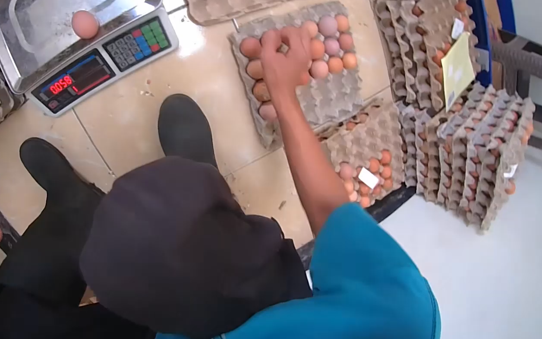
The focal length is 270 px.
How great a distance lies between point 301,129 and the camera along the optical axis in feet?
1.445

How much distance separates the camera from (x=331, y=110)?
662mm

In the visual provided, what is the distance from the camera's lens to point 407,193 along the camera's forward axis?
0.870 m

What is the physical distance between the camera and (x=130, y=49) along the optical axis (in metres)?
0.401

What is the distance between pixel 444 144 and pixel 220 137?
597 millimetres

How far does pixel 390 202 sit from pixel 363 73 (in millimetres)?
460

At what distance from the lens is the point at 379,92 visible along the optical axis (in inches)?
28.63

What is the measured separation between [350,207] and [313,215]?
0.276 feet

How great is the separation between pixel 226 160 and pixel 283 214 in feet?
0.845

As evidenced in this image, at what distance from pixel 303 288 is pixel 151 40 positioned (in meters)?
0.482

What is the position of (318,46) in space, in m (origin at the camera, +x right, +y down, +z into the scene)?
(0.113, -0.262, 0.531)

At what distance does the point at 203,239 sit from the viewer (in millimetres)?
174

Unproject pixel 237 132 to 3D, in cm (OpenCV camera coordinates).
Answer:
(-7.7, -8.7, 61.5)

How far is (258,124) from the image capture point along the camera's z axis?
604 mm

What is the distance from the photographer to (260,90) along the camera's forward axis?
0.542 m

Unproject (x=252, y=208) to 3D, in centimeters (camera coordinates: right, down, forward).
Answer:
(-5.0, 10.7, 72.0)

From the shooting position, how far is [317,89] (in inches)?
25.29
